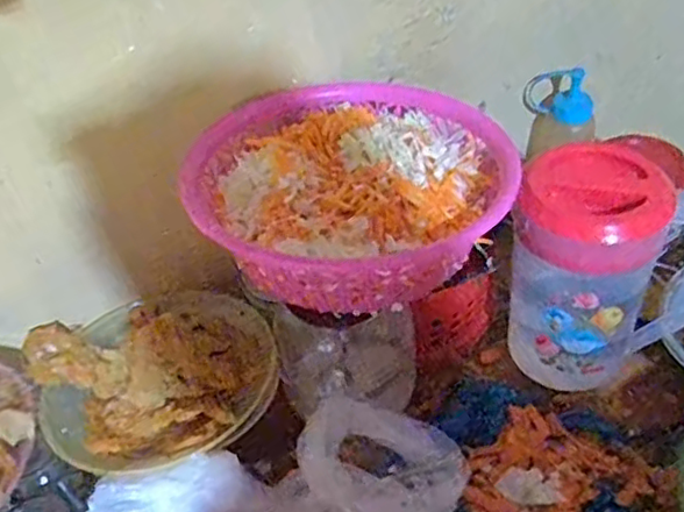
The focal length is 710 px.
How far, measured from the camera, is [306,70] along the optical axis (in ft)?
2.21

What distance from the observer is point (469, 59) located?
733 millimetres

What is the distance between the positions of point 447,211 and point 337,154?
99mm

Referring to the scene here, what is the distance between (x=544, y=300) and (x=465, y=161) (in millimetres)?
148

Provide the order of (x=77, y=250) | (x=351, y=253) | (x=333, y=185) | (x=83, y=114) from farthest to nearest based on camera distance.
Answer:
1. (x=77, y=250)
2. (x=83, y=114)
3. (x=333, y=185)
4. (x=351, y=253)

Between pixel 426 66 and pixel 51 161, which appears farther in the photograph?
pixel 426 66

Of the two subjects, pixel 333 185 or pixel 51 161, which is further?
pixel 51 161

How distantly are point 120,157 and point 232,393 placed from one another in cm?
23.6

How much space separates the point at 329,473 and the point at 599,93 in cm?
114.7

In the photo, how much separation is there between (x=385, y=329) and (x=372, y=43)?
0.28 metres

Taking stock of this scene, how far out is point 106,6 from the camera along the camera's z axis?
0.56m

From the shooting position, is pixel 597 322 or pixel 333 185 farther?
pixel 597 322

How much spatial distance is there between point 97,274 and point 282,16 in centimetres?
31.6

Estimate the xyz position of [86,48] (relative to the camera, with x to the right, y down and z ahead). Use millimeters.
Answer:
(-208, -169, 577)

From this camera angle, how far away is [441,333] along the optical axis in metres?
0.73

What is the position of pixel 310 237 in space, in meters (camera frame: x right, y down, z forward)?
(-0.023, -0.013, 0.512)

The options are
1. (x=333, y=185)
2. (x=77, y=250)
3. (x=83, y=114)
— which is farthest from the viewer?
(x=77, y=250)

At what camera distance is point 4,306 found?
2.346ft

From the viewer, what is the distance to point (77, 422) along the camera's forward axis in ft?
2.15

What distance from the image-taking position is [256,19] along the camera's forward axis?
2.043 ft

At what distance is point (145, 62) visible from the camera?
603mm

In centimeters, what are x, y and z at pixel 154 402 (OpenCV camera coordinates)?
(-16.7, 13.0, 62.8)

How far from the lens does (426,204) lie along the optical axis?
0.54 meters
